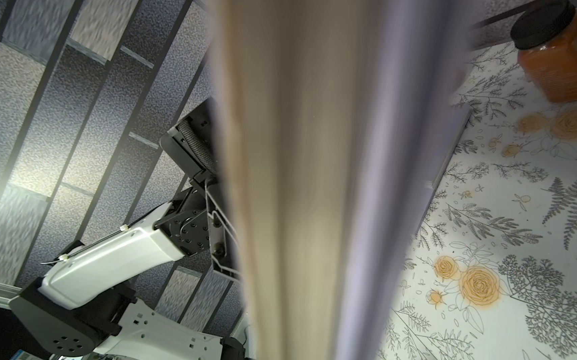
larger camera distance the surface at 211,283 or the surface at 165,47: The surface at 211,283
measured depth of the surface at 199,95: 0.607 m
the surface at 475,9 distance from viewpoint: 0.366 m
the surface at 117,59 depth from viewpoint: 0.554 m
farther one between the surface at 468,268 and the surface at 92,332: The surface at 92,332
